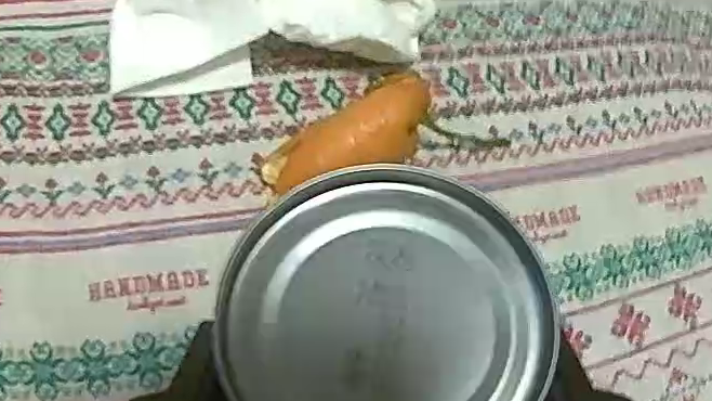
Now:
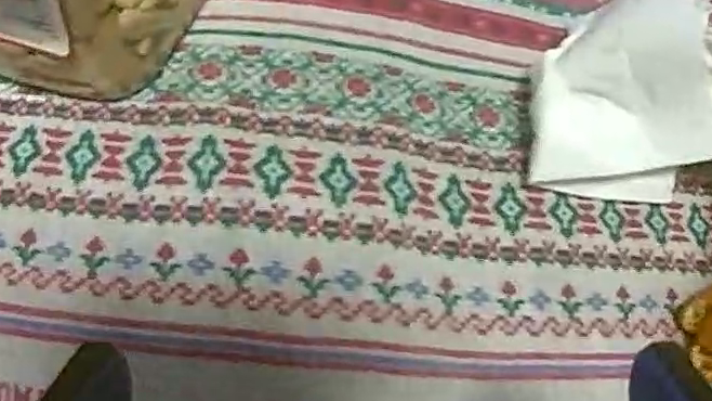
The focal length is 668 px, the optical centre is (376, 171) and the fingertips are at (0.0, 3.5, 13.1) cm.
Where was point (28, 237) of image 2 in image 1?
out of view
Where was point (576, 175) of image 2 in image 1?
[147, 79]
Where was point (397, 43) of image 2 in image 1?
[21, 19]
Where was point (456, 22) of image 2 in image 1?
out of view
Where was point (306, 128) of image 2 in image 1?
out of view
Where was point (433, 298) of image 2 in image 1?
[39, 195]
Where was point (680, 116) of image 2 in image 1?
[222, 9]
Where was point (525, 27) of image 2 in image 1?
out of view
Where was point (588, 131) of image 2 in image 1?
[154, 42]
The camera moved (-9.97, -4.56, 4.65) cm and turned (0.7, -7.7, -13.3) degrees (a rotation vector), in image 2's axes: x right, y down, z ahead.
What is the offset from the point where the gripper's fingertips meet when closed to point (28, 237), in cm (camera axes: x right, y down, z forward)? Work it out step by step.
Match in image 1: out of view, so can't triangulate
Depth ≈ 15.4 cm
Right of the camera ≈ -8.9 cm
Down from the camera ≈ 1.7 cm
From the fingertips = (right, down, depth) - fingertips = (-8.9, 1.7, 15.4) - (0.0, 3.5, 13.1) = (-8.9, -1.8, 2.3) cm
Between the fingers? no
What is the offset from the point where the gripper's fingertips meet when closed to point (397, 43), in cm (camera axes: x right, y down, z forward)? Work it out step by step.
Match in image 1: (21, 19)
Lens distortion: too large to triangulate
Depth ≈ 20.6 cm
Right of the camera = (x - centre x) · depth / focal length = (397 - 376) · 20.6 / 668 = 0.6 cm
Down from the camera = (y - centre y) · depth / focal length = (43 - 171) · 20.6 / 668 = -3.9 cm
From the fingertips = (right, down, depth) - fingertips = (0.6, -3.9, 20.6) - (0.0, 3.5, 13.1) = (0.6, -7.4, 7.5) cm
Between the fingers? no
